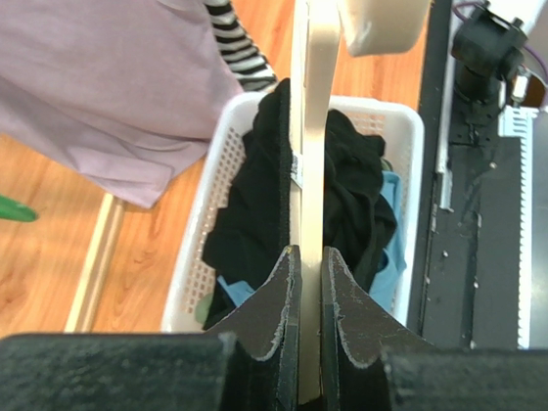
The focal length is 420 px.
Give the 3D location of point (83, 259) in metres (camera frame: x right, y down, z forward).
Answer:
(-0.281, 0.081, 0.657)

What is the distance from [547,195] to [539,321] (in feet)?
0.570

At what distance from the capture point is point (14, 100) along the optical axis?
50.5 cm

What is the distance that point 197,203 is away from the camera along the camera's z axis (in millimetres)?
531

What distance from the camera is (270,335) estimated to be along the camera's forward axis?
7.6 centimetres

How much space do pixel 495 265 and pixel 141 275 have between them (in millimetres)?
490

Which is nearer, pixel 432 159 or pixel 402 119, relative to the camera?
pixel 402 119

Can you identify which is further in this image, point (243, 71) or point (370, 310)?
point (243, 71)

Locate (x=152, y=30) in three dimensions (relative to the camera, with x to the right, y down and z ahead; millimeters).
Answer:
(-126, -182, 453)

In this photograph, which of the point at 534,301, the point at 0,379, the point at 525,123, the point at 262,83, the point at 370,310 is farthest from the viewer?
the point at 262,83

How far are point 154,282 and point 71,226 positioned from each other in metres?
0.172

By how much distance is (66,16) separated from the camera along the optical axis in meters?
0.432

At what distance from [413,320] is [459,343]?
6.2 centimetres

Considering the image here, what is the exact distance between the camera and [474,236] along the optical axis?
54.6 centimetres

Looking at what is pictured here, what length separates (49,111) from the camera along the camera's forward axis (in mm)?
536

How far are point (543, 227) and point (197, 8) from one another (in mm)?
502

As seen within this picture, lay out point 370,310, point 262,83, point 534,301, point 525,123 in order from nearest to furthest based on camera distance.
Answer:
point 370,310
point 534,301
point 525,123
point 262,83

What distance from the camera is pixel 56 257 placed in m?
0.668

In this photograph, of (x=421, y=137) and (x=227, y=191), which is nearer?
(x=421, y=137)

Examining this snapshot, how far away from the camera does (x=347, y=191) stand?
0.404 m

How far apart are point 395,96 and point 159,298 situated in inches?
18.42

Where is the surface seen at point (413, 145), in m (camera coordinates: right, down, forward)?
(0.171, -0.074, 0.502)

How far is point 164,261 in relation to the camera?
628 mm
